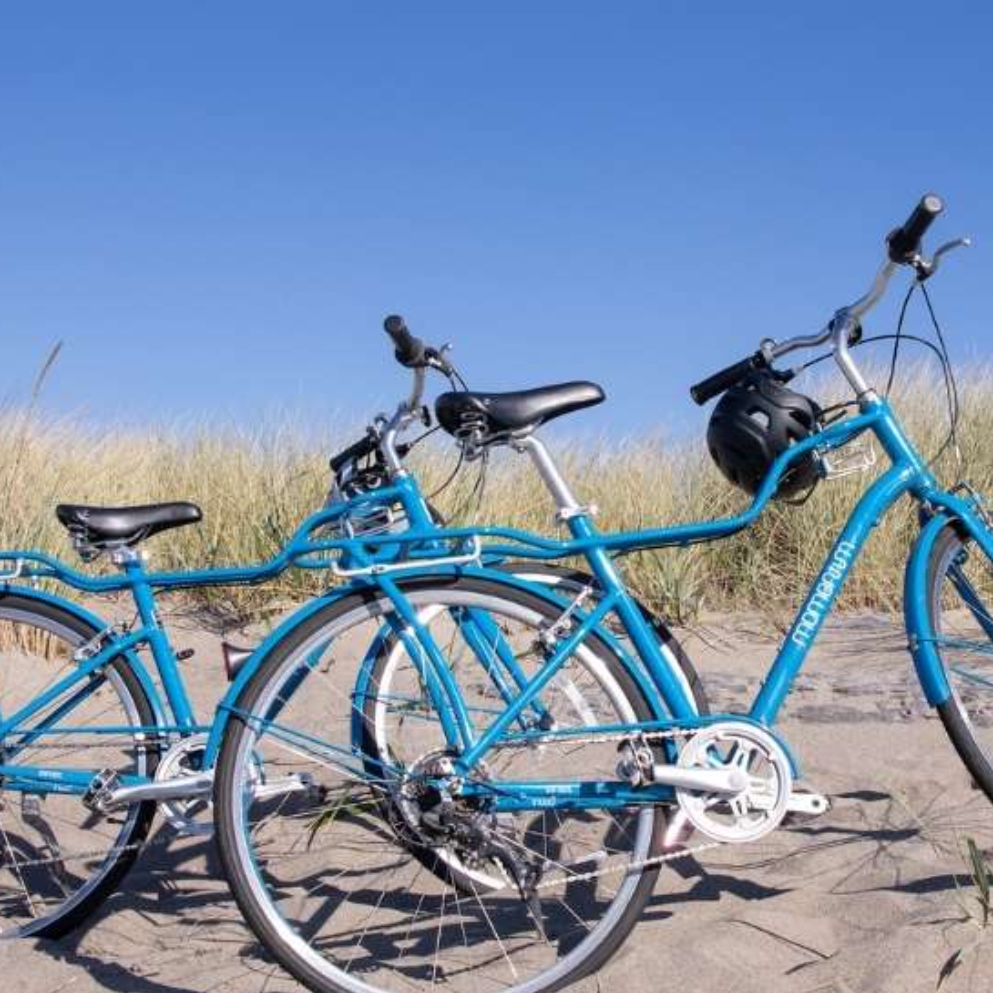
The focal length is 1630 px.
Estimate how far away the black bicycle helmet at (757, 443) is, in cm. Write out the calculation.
Opposite edges: (778, 372), (779, 498)
Actual size ~ 30.8 cm
Size in pixels = sqrt((779 - 778)**2 + (498 - 372)**2) = 126 px
Depth = focal length * actual size / size in pixels = 1630 * 30.8 / 126 = 398.4 cm
